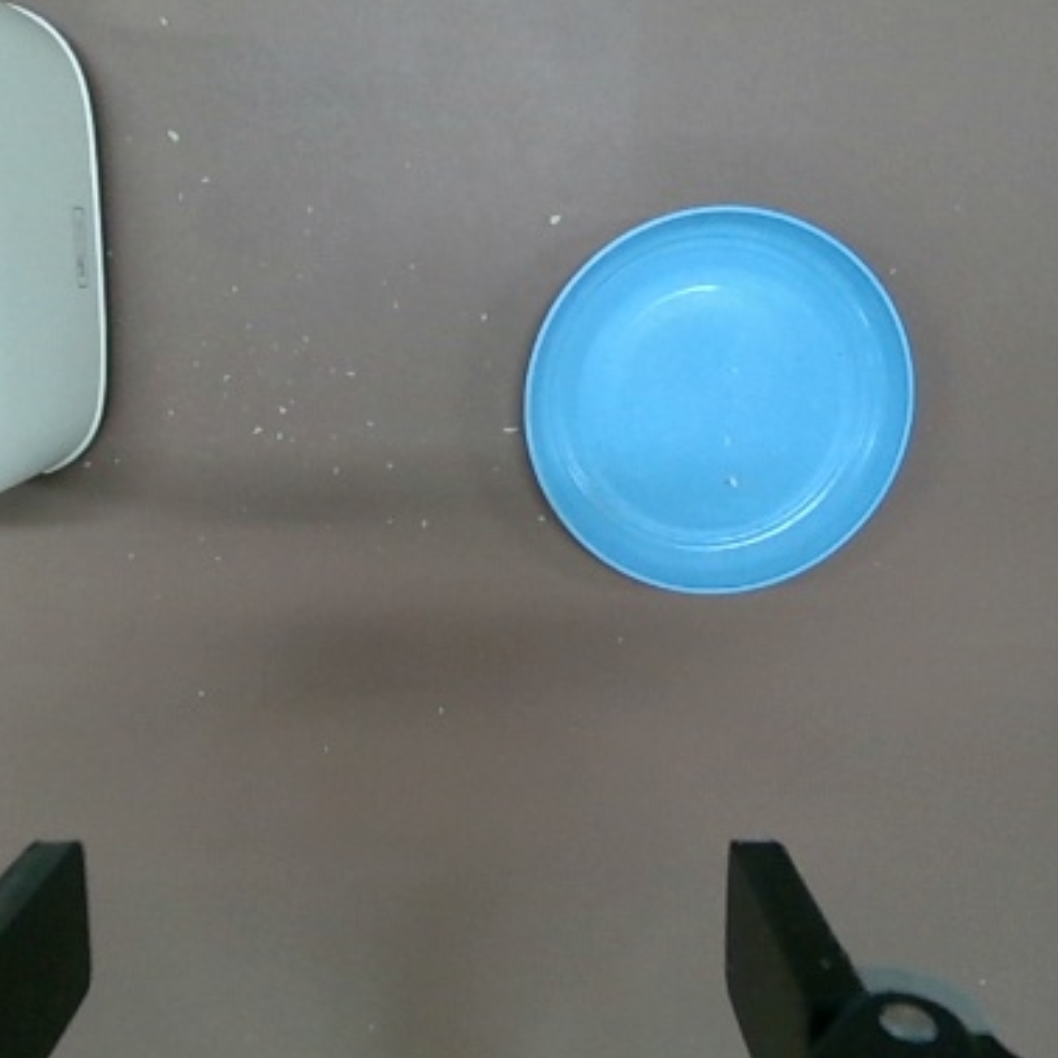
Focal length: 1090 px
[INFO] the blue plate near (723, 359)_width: 19.7 cm
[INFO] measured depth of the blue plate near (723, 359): 56.2 cm
